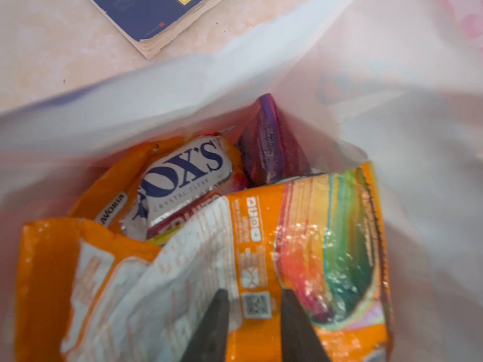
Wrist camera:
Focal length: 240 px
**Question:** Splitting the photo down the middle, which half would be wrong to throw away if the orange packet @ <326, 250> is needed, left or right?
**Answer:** right

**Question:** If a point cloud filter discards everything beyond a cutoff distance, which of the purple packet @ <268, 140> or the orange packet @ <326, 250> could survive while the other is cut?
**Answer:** the orange packet

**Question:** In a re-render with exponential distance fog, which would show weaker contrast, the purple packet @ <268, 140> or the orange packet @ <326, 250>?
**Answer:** the purple packet

